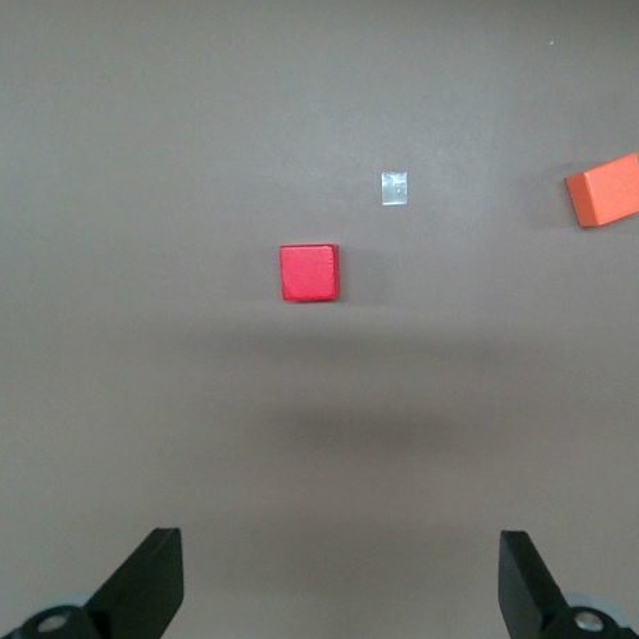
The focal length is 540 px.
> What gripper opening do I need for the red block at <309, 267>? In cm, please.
~5 cm
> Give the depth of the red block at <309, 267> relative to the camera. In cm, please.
~49 cm
